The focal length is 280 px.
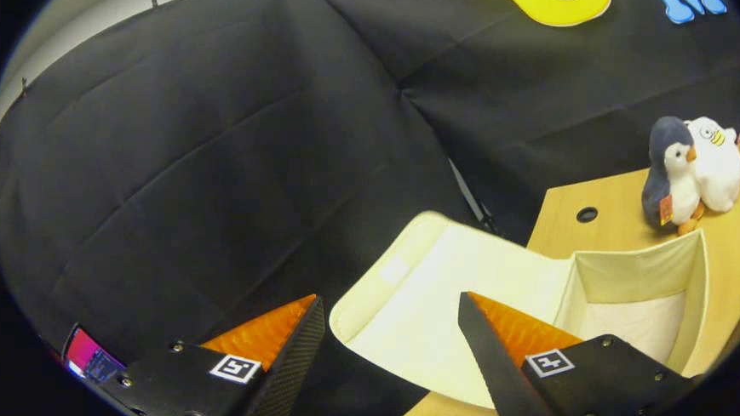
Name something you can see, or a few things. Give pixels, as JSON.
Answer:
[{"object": "cream storage box", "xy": [677, 273]}, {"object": "grey penguin", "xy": [670, 174]}, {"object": "white bird", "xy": [717, 162]}]

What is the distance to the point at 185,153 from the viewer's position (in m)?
0.515

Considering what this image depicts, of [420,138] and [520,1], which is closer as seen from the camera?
[520,1]

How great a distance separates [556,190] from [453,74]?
51.7 centimetres

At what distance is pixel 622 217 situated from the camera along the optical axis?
423 millimetres

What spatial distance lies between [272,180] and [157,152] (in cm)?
29.3

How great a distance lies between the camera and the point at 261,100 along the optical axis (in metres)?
0.627

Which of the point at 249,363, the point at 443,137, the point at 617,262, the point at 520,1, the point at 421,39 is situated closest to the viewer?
the point at 249,363

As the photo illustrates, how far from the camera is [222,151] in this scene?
0.569 meters

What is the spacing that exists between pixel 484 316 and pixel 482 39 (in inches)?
32.76

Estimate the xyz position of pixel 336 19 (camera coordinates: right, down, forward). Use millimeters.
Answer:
(-134, -758, 773)

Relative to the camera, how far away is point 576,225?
0.532m

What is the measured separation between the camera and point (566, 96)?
56.4 cm

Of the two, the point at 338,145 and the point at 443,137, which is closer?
the point at 338,145

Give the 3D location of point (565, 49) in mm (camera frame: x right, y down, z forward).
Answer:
(505, -466, 476)

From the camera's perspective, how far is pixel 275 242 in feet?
2.027

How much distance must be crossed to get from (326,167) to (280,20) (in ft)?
1.919

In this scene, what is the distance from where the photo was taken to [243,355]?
84 mm
